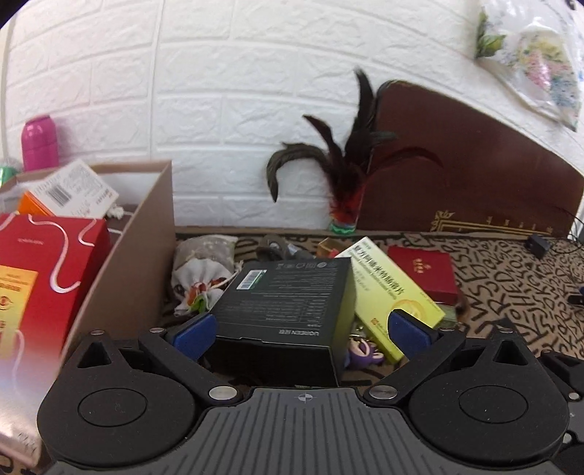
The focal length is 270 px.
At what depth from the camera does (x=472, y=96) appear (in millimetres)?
367

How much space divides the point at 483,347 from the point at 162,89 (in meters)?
0.41

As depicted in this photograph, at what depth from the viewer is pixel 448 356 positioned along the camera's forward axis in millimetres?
74

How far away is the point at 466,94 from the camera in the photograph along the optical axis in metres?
0.36

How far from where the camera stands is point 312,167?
1.300 feet

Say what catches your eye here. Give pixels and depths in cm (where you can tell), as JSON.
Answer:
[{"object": "white embossed brick-pattern wall", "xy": [226, 84], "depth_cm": 30.6}, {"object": "flowered plastic bag", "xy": [533, 59]}]

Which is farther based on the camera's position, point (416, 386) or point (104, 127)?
point (104, 127)

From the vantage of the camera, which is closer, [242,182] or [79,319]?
[79,319]

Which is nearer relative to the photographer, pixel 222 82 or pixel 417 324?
pixel 417 324

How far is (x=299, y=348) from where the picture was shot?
150 mm

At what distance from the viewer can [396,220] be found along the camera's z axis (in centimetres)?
45.6

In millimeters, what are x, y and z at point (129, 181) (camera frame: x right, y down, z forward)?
(-201, -78, 262)

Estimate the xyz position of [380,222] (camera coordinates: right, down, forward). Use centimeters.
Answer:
(13.2, -4.4, 45.1)

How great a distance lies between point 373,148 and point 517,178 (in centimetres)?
38.3

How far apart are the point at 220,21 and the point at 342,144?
0.26 m

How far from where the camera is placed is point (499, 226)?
0.52 metres

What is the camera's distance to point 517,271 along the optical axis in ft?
1.27

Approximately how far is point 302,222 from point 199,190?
17.0 cm
